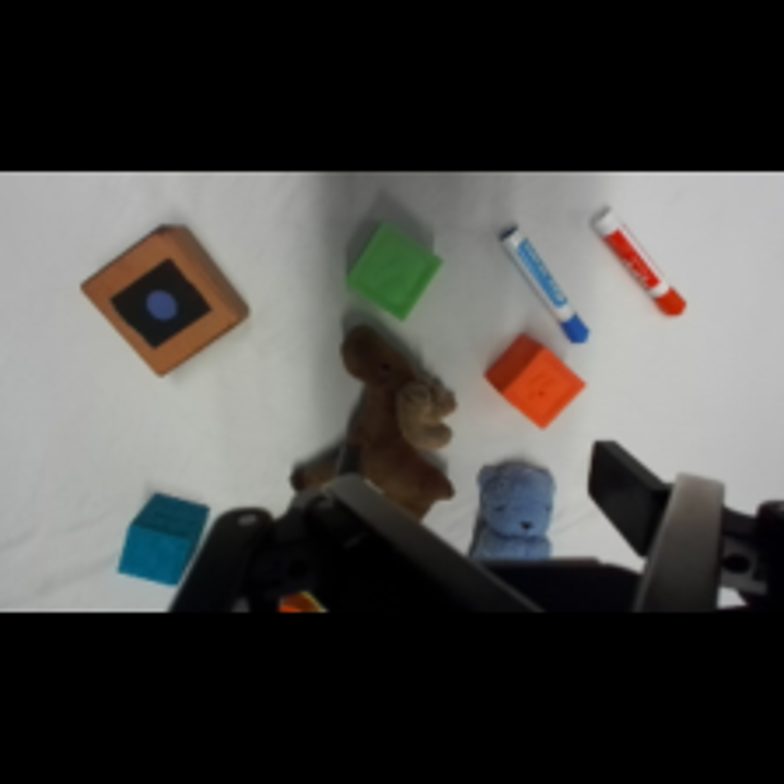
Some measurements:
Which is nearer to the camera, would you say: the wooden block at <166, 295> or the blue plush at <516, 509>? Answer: the wooden block
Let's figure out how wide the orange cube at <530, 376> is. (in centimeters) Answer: 6.8 centimeters
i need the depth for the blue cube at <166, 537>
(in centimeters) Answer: 38.8 centimeters
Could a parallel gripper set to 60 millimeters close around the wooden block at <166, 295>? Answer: nope
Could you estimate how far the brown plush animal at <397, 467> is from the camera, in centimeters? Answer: 38.0 centimeters
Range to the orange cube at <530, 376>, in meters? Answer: 0.365 meters
